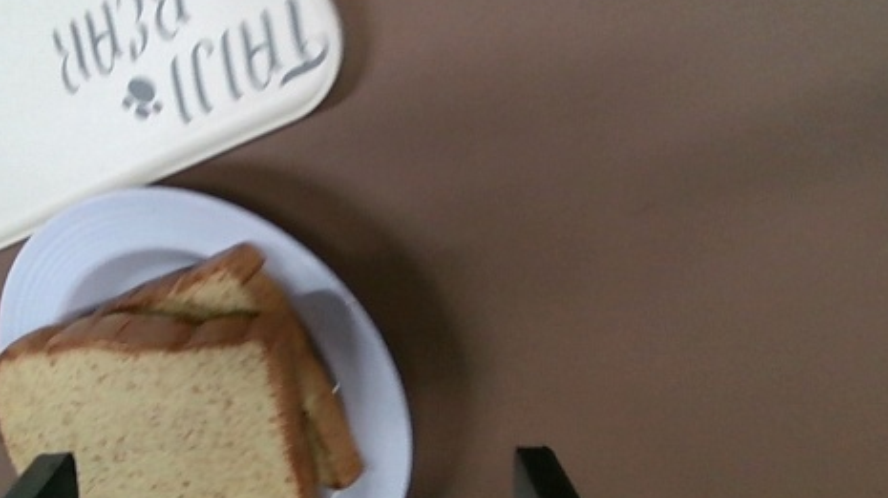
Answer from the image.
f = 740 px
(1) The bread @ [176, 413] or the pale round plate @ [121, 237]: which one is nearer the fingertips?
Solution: bread
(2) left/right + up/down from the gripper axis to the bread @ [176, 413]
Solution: left 56 mm; down 43 mm
